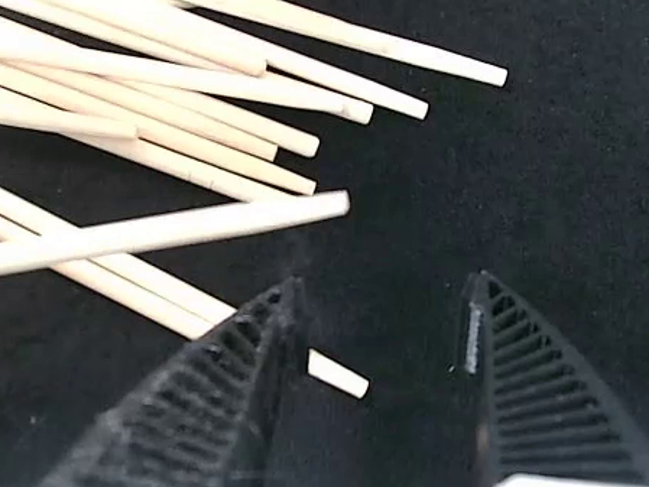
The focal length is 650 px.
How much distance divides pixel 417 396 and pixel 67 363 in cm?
8.4

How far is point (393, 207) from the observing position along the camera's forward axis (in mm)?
171

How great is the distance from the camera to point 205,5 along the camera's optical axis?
0.170 metres

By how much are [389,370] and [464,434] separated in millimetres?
24

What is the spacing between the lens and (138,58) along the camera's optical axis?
0.554 ft

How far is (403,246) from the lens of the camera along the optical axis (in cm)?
17.0

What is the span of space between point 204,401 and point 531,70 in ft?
0.436

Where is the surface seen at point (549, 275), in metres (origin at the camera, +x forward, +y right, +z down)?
(0.172, 0.060, 0.008)

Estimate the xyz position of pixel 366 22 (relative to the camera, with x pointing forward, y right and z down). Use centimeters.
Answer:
(18.0, 1.2, -6.2)

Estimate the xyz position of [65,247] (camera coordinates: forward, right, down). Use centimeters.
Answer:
(15.8, -6.0, 0.1)

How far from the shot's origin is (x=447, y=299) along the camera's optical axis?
0.168 metres

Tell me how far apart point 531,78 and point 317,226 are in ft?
0.244

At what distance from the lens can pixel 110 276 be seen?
6.29 inches

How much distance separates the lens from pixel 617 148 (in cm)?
18.0

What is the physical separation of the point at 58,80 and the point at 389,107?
8.4 cm

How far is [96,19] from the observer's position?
16.9 cm

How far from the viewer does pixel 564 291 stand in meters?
0.171

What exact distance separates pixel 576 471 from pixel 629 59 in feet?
0.462
